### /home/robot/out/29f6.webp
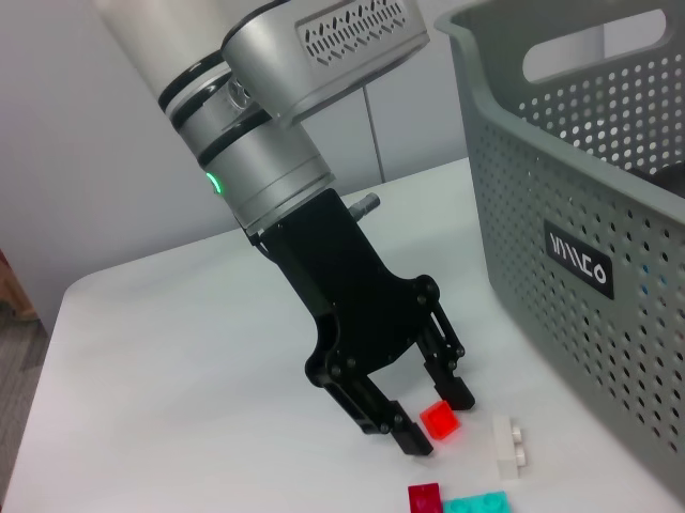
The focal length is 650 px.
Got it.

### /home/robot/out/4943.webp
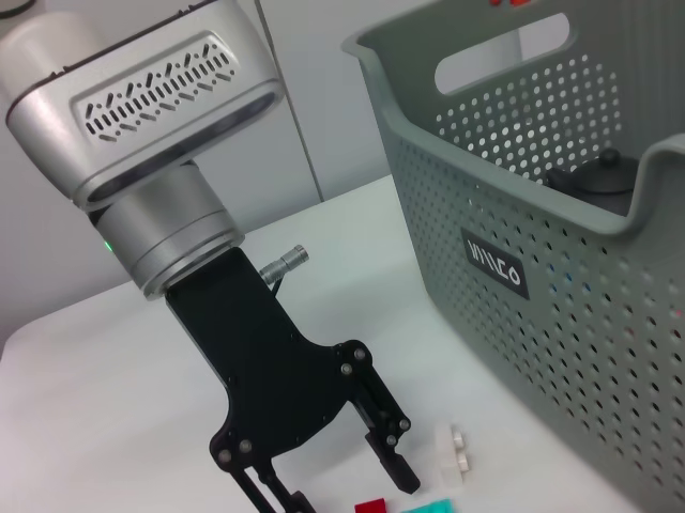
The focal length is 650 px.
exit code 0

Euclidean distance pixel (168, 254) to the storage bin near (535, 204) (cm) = 15.7
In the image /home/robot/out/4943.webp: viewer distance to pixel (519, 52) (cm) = 73.3
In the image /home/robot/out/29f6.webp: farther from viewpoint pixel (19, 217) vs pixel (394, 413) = pixel (19, 217)
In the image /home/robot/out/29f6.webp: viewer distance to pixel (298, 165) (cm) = 31.2
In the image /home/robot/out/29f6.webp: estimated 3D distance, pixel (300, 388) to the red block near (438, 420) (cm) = 10.8
